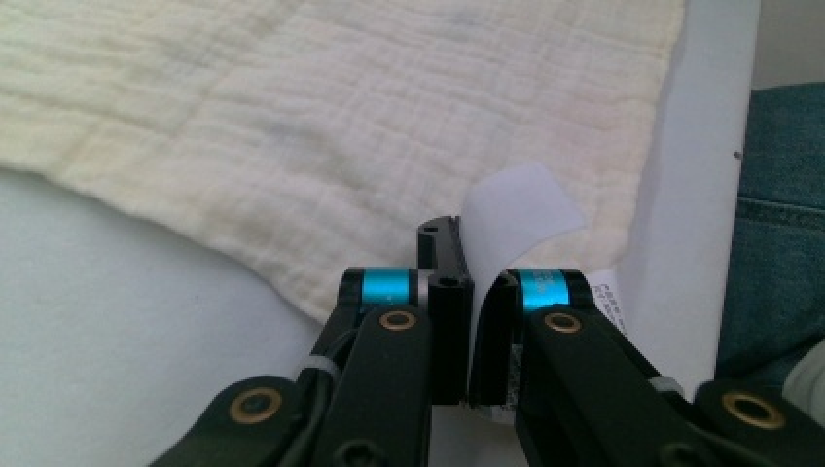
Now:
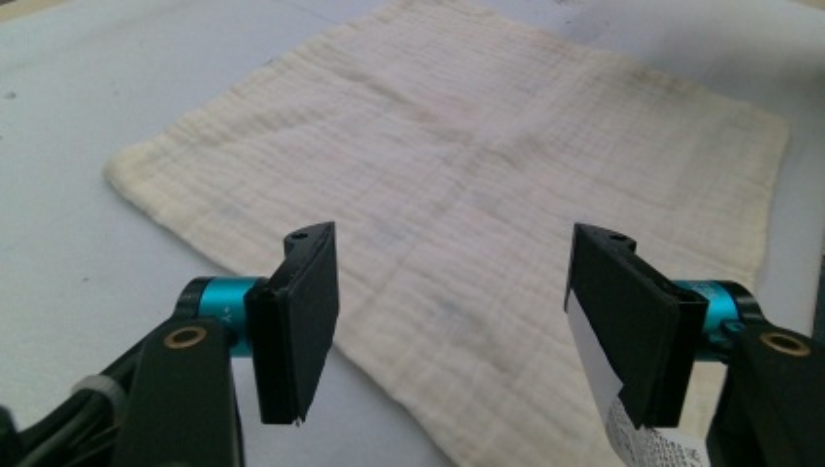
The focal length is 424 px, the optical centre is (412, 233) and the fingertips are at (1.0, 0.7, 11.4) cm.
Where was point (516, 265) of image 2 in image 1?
[373, 72]
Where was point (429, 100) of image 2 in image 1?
out of view
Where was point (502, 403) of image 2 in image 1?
[361, 227]
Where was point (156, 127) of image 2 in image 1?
out of view
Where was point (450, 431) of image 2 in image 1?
[286, 269]
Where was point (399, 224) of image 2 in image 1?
[202, 46]
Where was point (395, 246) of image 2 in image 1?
[198, 75]
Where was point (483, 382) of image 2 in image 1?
[333, 205]
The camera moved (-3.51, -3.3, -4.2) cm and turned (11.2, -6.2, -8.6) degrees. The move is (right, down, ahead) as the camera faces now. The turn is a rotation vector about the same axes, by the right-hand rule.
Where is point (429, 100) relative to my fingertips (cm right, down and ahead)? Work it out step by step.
Match in image 1: out of view, so can't triangulate
Estimated depth ≈ 26.9 cm
Right of the camera = (x − centre x) × depth ÷ focal length = (429 − 412) × 26.9 ÷ 424 = 1.1 cm
Down from the camera = (y − centre y) × depth ÷ focal length = (100 − 233) × 26.9 ÷ 424 = -8.4 cm
From the fingertips = (right, down, depth) − fingertips = (1.1, -8.4, 26.9) − (1.0, 0.7, 11.4) = (0.1, -9.1, 15.5) cm
If I closed now, would that point be between the fingertips? no
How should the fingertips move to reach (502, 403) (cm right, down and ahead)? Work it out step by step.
Match in image 1: (361, 227)
Lens distortion: small
Without the rotation = (361, 227) rotated by (-11.2, 6.2, 8.6) degrees = (402, 306)
Shift in x = 402 − 502 = -100 px
Pixels from centre = 402 − 412 = -10 px
Depth = (focal length × move right − pixels from centre × move ahead) ÷ shift = (424 × (-3.51) − (-10) × (-4.2)) ÷ (-100) = (-1488.24 − 42) ÷ (-100) = -1530.24 ÷ (-100) = 15.3 cm
Right of the camera = (x − centre x) × depth ÷ focal length = (502 − 412) × 15.3 ÷ 424 = 3.2 cm
Down from the camera = (y − centre y) × depth ÷ focal length = (403 − 233) × 15.3 ÷ 424 = 6.1 cm
From the fingertips = (right, down, depth) − fingertips = (3.2, 6.1, 15.3) − (1.0, 0.7, 11.4) = (2.2, 5.4, 3.9) cm
If I closed now, would that point be between the fingertips? no
